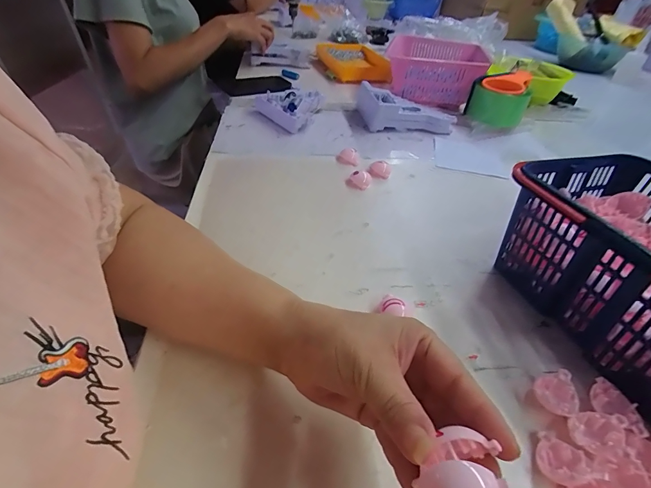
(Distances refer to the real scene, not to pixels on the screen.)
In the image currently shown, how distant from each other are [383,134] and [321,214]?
0.938ft

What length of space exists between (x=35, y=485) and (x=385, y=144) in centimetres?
60.8

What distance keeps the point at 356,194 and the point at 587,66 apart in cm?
119.3

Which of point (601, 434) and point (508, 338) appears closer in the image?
point (601, 434)

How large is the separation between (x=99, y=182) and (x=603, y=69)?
60.01 inches

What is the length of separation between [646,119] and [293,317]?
115.9 cm

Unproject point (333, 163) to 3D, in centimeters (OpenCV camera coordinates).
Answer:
(1.2, -12.5, 55.6)

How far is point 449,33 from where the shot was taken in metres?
0.967

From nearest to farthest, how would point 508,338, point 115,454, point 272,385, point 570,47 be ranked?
point 115,454 → point 272,385 → point 508,338 → point 570,47

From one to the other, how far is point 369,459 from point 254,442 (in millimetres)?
76

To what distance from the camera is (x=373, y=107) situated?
26.57 inches

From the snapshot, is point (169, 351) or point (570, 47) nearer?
point (169, 351)

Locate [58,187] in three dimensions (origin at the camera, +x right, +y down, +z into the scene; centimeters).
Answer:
(-14.6, -3.1, 19.6)

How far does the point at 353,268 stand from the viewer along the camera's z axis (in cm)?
37.2

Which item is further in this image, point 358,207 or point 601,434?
point 358,207

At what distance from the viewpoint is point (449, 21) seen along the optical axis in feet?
3.137

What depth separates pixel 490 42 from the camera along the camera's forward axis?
1.091 m

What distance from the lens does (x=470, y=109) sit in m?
0.799

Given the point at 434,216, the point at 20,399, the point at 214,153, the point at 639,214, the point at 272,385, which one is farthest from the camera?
the point at 214,153

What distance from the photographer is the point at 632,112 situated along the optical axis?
944 millimetres

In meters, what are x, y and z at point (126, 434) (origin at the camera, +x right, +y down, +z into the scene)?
(-0.108, 0.104, 0.195)

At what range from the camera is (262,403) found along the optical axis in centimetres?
25.1

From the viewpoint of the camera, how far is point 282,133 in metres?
0.633
